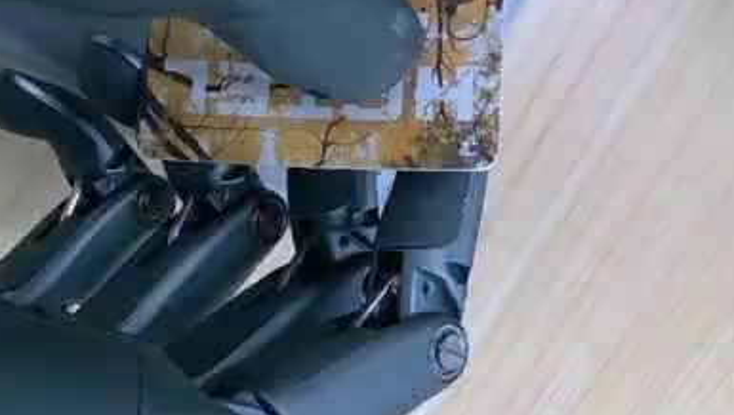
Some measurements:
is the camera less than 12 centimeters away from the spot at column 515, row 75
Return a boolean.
false
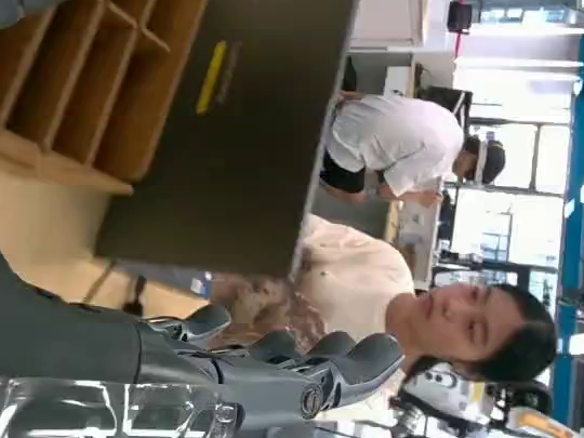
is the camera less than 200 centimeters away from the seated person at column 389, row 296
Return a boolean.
true
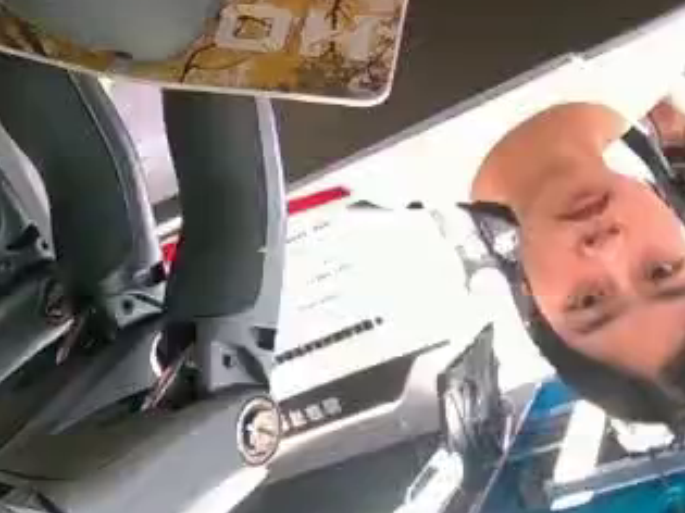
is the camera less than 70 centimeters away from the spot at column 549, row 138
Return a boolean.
false
